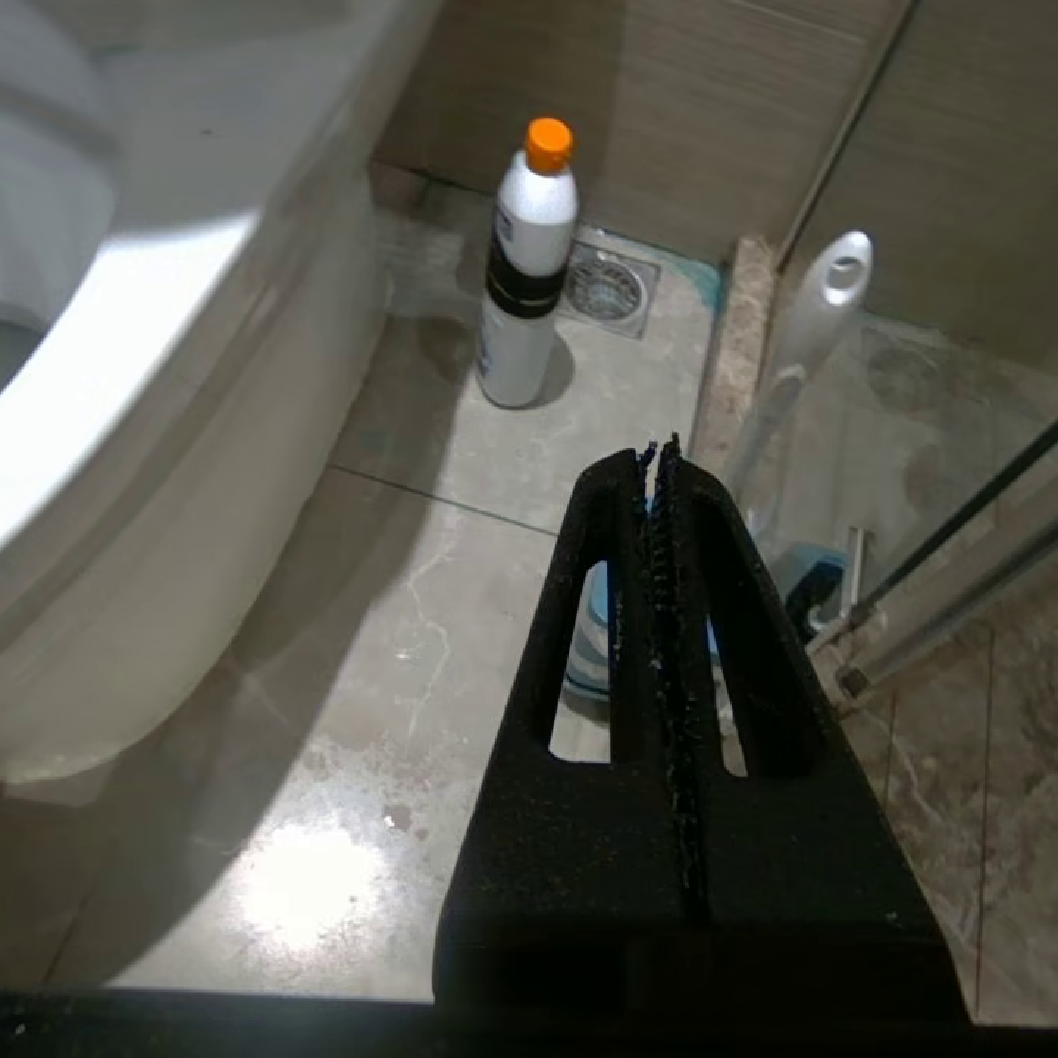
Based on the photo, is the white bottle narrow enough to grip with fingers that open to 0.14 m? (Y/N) Y.
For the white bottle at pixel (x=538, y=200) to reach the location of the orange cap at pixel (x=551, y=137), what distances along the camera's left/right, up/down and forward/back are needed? Right 0.009 m; up 0.038 m; back 0.018 m.
